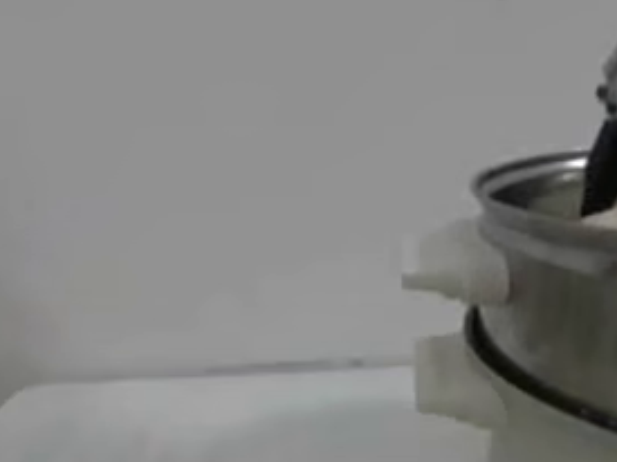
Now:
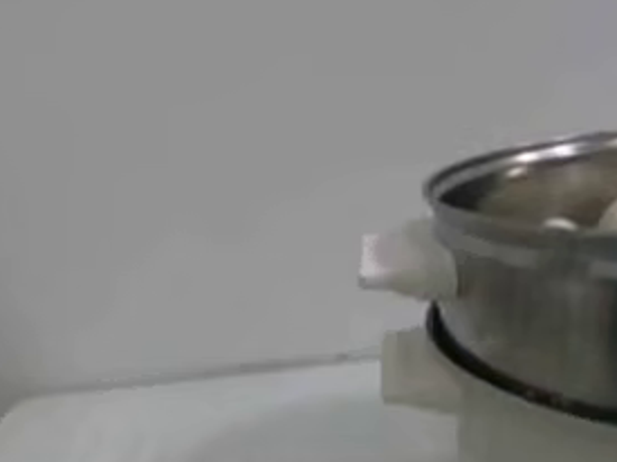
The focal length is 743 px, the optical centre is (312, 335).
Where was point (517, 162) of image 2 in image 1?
[569, 167]
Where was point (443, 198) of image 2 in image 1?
[493, 195]
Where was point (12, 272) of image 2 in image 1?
[23, 253]
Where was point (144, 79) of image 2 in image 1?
[173, 62]
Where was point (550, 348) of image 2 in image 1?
[613, 364]
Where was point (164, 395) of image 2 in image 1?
[172, 390]
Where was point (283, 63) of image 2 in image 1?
[318, 54]
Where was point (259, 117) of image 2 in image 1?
[288, 108]
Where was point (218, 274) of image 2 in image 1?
[236, 268]
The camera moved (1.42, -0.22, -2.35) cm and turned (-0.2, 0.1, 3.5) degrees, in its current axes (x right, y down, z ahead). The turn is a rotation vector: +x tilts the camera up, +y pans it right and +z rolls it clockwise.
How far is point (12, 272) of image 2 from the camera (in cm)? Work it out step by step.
Same point in image 1: (23, 253)
Lens distortion: small
Without the rotation = (23, 253) rotated by (0.2, -0.1, -3.5) degrees = (17, 268)
Shift in x = 17 - 12 = 5 px, too small to triangulate
Depth by eye ≈ 72.1 cm
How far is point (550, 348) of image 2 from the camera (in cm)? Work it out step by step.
Same point in image 1: (613, 364)
Lens distortion: small
Without the rotation = (613, 364) rotated by (0.2, -0.1, -3.5) degrees = (613, 343)
Shift in x = 613 - 550 = 63 px
Pixels from centre = 613 - 312 = 301 px
Depth = (focal length × move right - pixels from centre × move ahead) / shift = (743 × 1.42 - 301 × (-2.35)) / 63 = (1055.06 - (-707.35)) / 63 = 1762.41 / 63 = 28.0 cm
